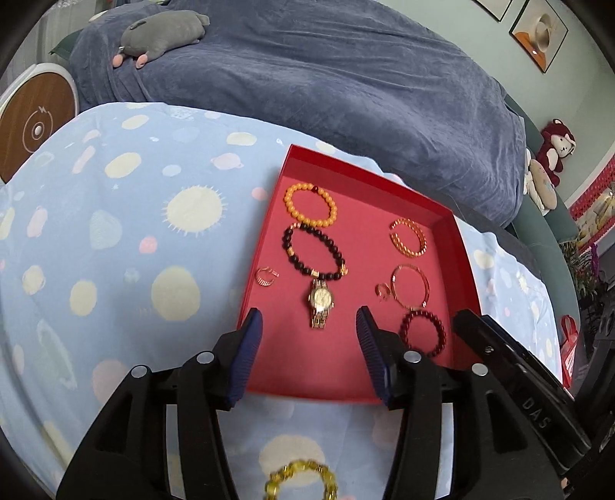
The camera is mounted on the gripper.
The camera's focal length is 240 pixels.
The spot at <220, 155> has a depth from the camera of 27.4 centimetres.
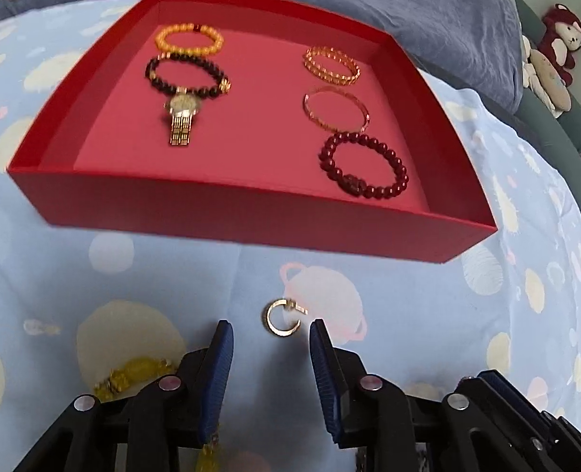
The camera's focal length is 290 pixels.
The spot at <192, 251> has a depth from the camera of 13.3 centimetres.
